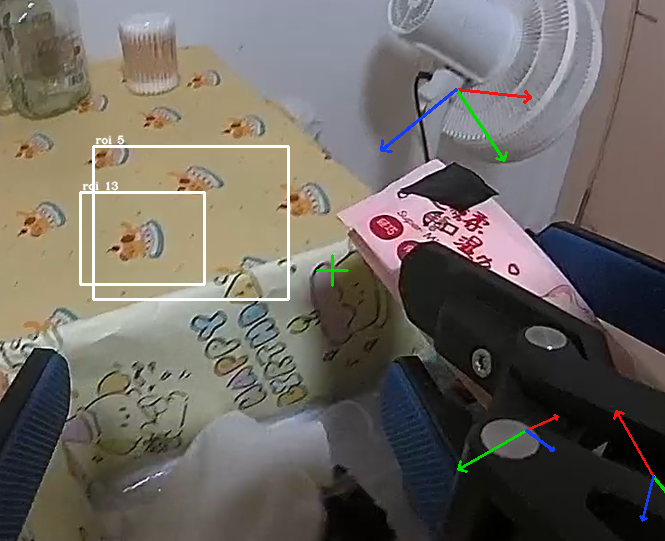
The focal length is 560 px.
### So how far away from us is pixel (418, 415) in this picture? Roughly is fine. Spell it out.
Nine centimetres.

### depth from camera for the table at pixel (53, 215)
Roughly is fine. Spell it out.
Thirty-six centimetres.

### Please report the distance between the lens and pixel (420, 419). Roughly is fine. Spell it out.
Nine centimetres.

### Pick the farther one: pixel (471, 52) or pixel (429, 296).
Pixel (471, 52).

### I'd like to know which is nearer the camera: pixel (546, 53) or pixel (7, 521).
Pixel (7, 521).

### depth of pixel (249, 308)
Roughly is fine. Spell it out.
Nineteen centimetres.

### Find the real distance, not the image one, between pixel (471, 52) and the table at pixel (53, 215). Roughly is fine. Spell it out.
Fifty-two centimetres.

